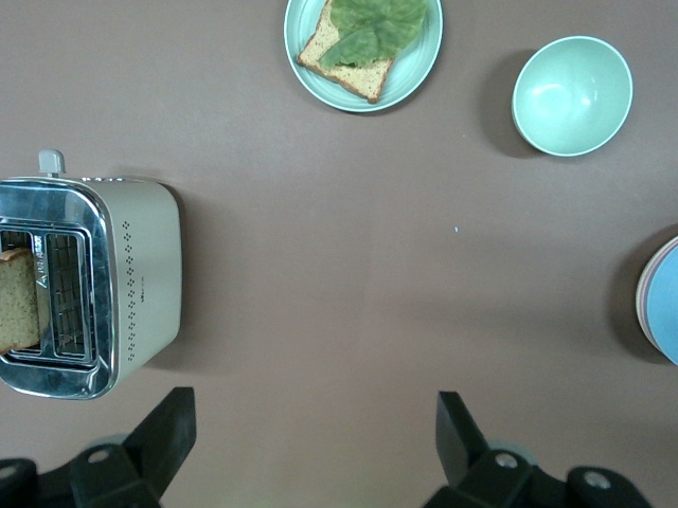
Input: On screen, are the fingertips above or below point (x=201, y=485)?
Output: Above.
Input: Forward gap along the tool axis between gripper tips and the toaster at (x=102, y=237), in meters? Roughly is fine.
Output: 0.27 m.
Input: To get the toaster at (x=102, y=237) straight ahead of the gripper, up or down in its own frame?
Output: Up.
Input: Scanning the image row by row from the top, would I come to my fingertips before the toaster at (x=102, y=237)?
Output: Nope.
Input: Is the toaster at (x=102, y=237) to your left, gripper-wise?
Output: Yep.
